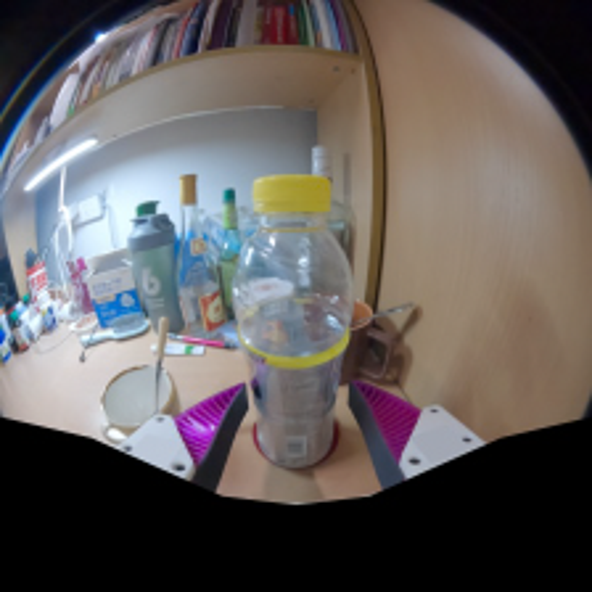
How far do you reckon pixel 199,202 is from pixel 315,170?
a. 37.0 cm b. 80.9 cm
a
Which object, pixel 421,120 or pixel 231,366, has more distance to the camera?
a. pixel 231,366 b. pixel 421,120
a
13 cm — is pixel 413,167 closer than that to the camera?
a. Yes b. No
b
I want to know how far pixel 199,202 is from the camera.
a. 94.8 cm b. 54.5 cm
b
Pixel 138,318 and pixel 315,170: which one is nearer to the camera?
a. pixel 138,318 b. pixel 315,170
b
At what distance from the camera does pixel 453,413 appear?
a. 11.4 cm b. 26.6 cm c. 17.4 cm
c
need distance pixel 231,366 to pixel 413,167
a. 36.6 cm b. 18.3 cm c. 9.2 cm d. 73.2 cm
a
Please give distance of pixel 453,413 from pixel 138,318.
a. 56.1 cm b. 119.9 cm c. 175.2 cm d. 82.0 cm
a
